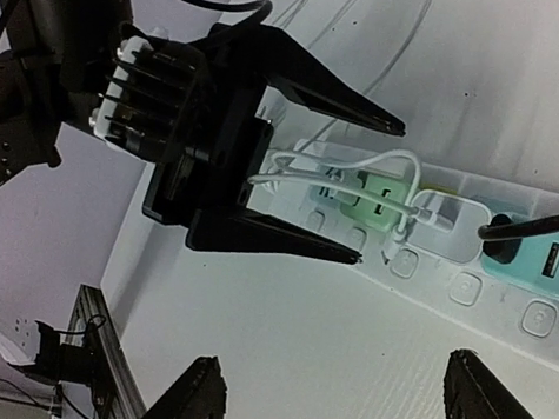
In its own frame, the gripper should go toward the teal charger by 81 mm right and 2 mm up.
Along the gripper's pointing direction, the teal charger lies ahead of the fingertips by 38 mm.
